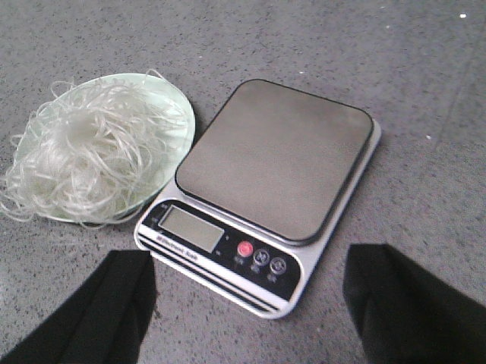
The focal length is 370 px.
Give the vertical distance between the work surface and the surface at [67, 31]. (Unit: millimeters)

0

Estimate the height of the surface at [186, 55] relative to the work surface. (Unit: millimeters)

0

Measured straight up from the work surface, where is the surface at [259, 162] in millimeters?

36

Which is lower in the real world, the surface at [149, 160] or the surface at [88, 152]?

surface at [149, 160]

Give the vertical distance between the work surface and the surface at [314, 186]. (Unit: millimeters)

36

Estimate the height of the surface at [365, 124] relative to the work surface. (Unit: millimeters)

38

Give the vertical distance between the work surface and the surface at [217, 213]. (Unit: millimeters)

23

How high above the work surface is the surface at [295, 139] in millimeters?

37

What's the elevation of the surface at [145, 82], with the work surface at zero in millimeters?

18

